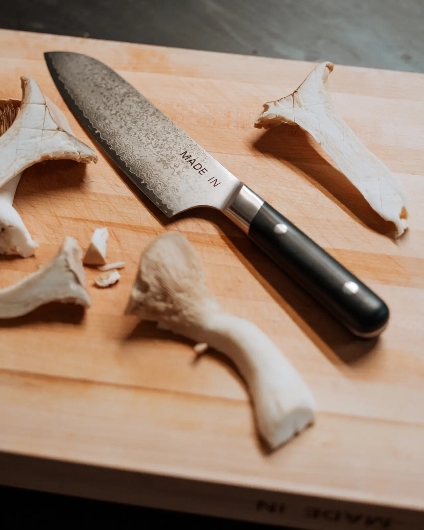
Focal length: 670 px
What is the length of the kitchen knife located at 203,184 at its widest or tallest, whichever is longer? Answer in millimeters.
282 millimeters

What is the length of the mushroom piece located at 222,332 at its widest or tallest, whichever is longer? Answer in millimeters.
133 millimeters

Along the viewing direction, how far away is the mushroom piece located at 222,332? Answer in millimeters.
372 millimeters

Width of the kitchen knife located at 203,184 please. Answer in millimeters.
46 millimeters

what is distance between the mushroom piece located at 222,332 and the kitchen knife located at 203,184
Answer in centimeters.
11 centimeters

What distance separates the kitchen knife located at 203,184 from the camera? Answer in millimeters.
428 millimeters

